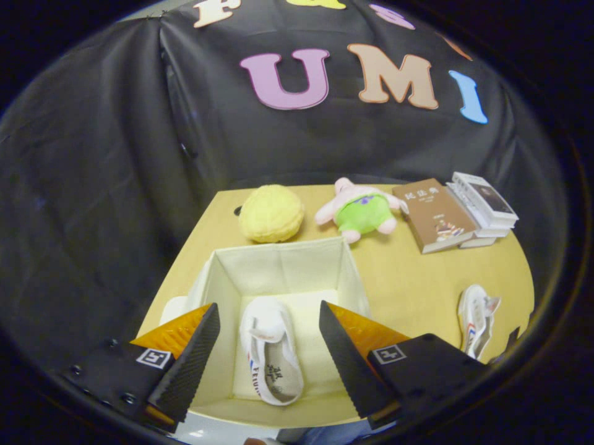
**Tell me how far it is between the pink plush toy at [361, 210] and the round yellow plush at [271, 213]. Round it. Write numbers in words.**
twenty-one centimetres

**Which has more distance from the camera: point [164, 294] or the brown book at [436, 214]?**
the brown book at [436, 214]

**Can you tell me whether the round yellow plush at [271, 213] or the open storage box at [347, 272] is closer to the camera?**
the open storage box

